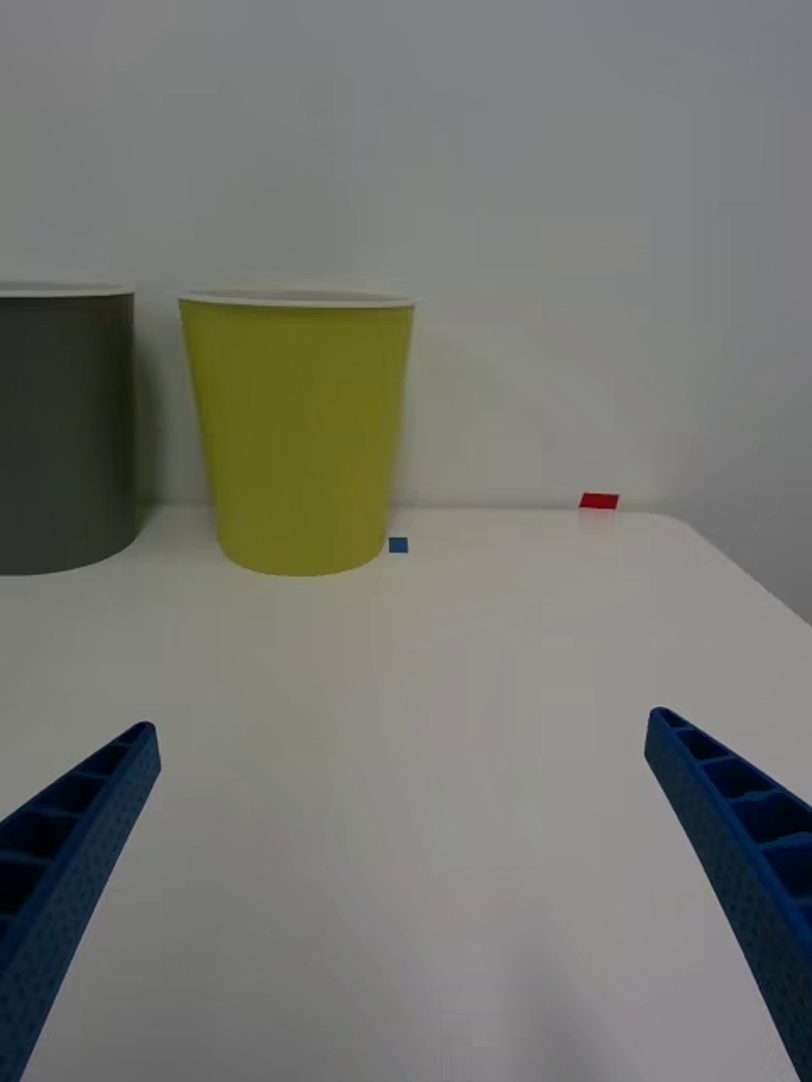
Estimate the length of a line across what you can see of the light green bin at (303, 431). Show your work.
Physical size ~ 17.6 cm
Opposite edges: (200, 433), (401, 433)
Size in the image = 401 - 200 = 201 px
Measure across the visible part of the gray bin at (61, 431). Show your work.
Physical size ~ 23.4 cm
Opposite edges: (71, 288), (71, 568)
Size in the image = 568 - 288 = 280 px
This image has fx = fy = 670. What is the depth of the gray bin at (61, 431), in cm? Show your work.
Distance = focal length * physical size / size in the image = 670 * 23.4 / 280 = 56.0 cm
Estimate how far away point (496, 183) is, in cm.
62.4
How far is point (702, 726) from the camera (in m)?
0.419
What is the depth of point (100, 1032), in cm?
24.0
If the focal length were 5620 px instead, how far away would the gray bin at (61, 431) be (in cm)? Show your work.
Distance = focal length * physical size / size in the image = 5620 * 23.4 / 280 = 469.7 cm
